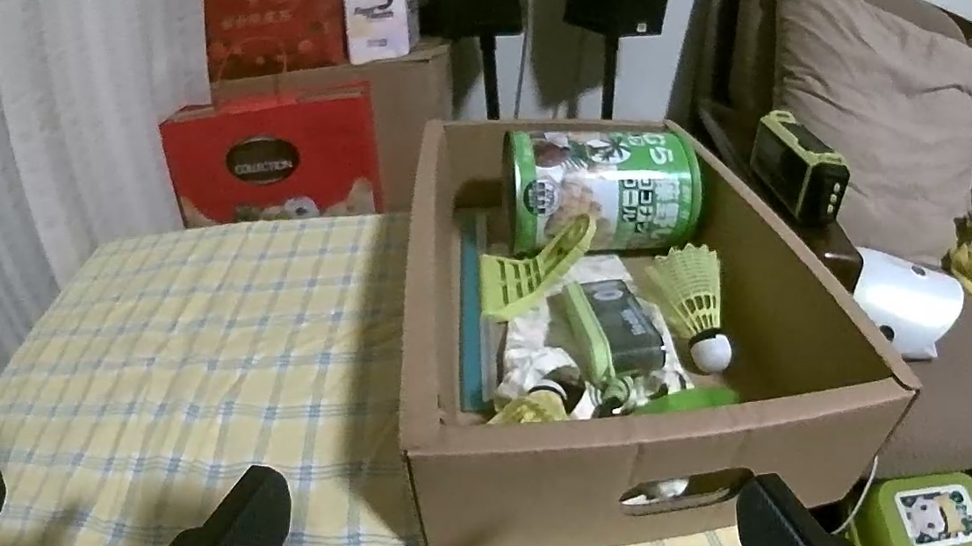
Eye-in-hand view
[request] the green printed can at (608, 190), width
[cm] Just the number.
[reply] 9.3
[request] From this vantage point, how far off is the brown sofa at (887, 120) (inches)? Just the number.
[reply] 30.1
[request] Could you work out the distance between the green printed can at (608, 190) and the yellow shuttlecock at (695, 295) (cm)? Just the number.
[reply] 10.3
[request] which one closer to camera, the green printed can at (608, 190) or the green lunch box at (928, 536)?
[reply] green printed can
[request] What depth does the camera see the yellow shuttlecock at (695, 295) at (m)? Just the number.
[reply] 0.345
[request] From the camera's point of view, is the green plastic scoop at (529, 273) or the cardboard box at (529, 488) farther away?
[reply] green plastic scoop
